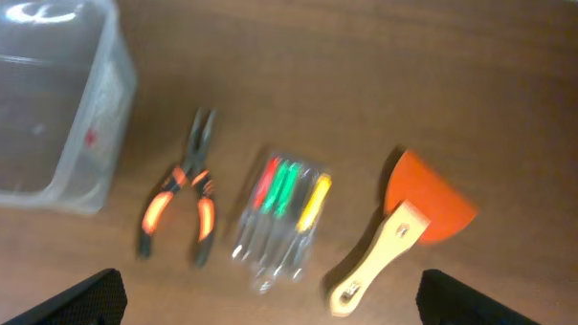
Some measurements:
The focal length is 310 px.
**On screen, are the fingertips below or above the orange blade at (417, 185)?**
The fingertips appear below the orange blade at (417, 185) in the photo.

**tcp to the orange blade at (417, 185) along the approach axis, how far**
22.1 cm forward.

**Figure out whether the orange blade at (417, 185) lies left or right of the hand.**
The answer is right.

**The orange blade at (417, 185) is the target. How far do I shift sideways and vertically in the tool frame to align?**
You'd move 15.6 cm right and 7.9 cm down.

